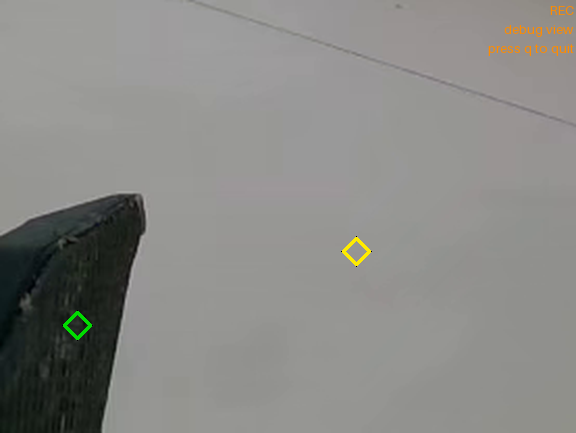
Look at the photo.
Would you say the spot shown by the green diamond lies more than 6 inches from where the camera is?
No
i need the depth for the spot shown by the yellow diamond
8.9 inches
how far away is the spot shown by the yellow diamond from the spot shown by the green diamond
5.8 inches
